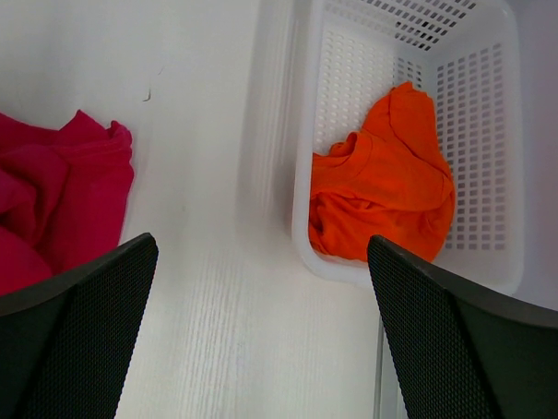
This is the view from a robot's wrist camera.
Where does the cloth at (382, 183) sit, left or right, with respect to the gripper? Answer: right
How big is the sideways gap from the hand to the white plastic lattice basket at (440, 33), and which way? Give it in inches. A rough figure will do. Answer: 9 to the right
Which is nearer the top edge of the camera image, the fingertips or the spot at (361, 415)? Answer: the fingertips
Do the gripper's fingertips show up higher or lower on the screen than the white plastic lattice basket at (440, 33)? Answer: lower
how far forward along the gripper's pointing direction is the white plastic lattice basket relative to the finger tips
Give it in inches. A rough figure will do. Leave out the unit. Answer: 15
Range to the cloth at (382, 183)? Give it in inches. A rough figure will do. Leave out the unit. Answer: 15
